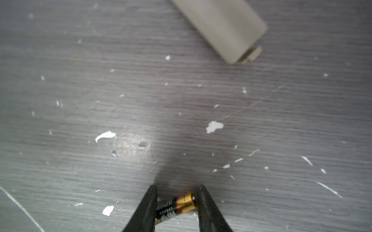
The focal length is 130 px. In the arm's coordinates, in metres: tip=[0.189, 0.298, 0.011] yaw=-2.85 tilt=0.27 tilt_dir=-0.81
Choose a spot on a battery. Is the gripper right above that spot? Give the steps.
Battery: pixel (186, 203)
Where the gripper would land: (176, 188)
Gap right in the image ≈ 0.007 m
Gap up in the image ≈ -0.006 m
Image right, in the arm's axes = (cos(yaw), sin(yaw)) = (cos(-2.85), sin(-2.85)) = (-0.958, -0.287)
Image up, in the arm's axes = (-sin(yaw), cos(yaw)) = (0.287, -0.958)
Move = gap right × image right + gap up × image up = 0.007 × (-0.958, -0.287) + (-0.006) × (0.287, -0.958) = (-0.008, 0.004) m
New position = tip + move = (0.189, 0.298) + (-0.008, 0.004) = (0.181, 0.302) m
Distance to move = √((-0.008)² + 0.004²) = 0.009 m
Lined up (within 0.02 m)? 0.009 < 0.02, so yes
